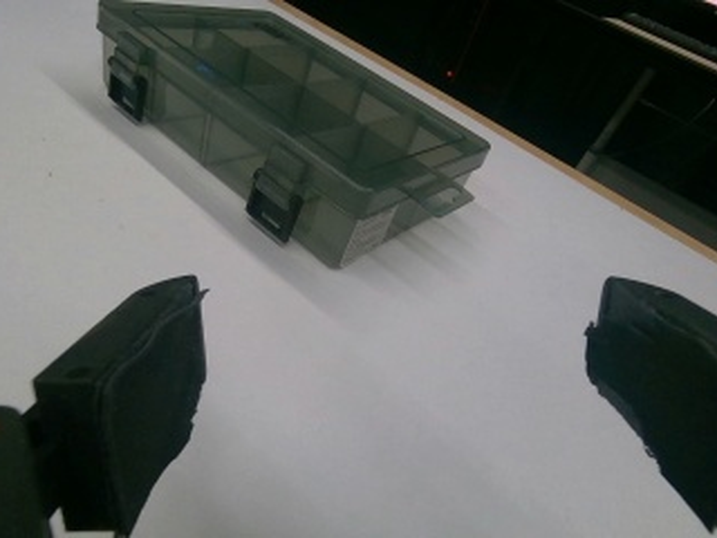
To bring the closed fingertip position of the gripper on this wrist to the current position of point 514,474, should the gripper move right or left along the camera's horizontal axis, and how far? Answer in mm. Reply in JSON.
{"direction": "right", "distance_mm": 48}

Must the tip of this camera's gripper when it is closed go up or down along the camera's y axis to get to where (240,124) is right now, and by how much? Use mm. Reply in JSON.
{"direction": "up", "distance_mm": 74}

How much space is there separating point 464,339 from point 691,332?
0.489ft

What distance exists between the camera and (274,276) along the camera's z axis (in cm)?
21.2

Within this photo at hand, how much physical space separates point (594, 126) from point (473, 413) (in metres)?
1.82

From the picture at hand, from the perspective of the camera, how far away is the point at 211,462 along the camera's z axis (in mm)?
142

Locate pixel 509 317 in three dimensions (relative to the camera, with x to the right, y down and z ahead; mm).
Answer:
(77, 24, 247)

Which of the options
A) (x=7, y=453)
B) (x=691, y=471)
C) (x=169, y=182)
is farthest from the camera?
(x=169, y=182)

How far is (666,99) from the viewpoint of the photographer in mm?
1481

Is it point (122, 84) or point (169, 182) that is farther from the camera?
point (122, 84)

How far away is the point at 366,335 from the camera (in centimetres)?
20.4

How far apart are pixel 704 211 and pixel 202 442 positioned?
1.77 meters

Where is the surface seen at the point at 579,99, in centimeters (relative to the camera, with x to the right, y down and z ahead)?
(77.0, -59.1, 169.8)

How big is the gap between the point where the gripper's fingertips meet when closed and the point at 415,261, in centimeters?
14.8

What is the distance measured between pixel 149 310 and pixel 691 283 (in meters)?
0.39

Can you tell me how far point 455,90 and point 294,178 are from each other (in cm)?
200.3

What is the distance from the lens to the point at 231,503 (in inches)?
5.36

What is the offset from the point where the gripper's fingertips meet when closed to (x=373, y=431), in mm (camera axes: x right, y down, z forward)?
(-3, 50, 57)

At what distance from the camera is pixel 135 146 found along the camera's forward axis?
9.93 inches

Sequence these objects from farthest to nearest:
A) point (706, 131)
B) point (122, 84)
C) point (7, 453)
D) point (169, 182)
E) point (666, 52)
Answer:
1. point (706, 131)
2. point (666, 52)
3. point (122, 84)
4. point (169, 182)
5. point (7, 453)

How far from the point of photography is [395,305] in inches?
8.84

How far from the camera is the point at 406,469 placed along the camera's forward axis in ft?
0.53

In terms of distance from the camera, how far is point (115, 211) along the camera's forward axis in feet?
0.69

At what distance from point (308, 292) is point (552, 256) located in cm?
17.9

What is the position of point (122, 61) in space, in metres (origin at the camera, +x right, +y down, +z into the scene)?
(-0.125, -0.110, 0.256)

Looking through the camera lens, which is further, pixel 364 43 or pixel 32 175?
pixel 364 43

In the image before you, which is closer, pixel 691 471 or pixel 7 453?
pixel 7 453
